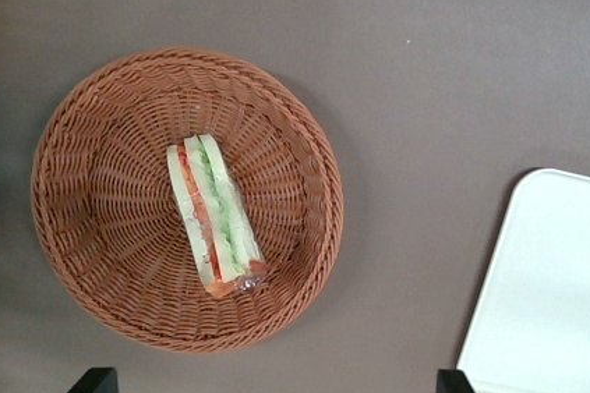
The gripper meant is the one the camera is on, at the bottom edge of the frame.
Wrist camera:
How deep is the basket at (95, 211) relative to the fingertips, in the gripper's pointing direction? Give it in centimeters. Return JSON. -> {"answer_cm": 39.3}
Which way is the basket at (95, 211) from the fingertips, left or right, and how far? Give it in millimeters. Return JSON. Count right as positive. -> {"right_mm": -218}
